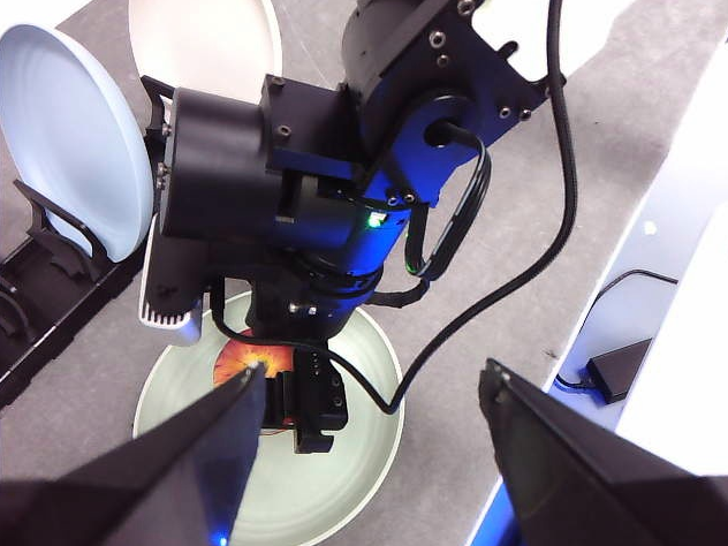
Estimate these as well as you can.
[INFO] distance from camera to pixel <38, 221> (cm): 48.8
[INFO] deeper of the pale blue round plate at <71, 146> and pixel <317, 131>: pale blue round plate at <71, 146>
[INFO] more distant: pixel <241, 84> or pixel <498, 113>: pixel <241, 84>
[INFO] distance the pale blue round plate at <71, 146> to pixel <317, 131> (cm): 35.3
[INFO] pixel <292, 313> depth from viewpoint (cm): 29.2
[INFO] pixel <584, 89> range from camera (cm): 53.9
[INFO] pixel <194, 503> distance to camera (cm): 9.2
